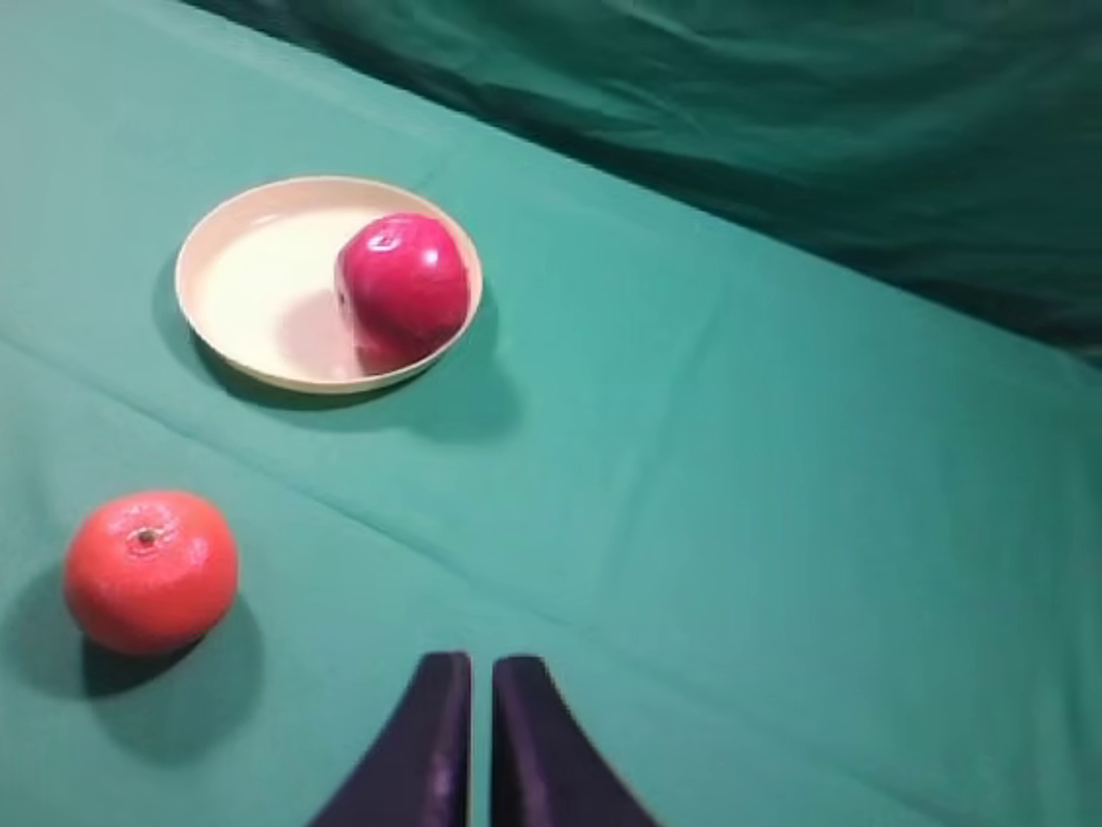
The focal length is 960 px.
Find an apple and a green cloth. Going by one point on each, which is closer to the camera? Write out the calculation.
Apple: pixel (153, 558), depth ≈ 41.9 cm
Green cloth: pixel (778, 499), depth ≈ 54.3 cm
Depths: 41.9 < 54.3
Answer: apple
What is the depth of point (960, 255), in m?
0.669
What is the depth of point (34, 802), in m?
0.406
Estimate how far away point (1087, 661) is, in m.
0.499
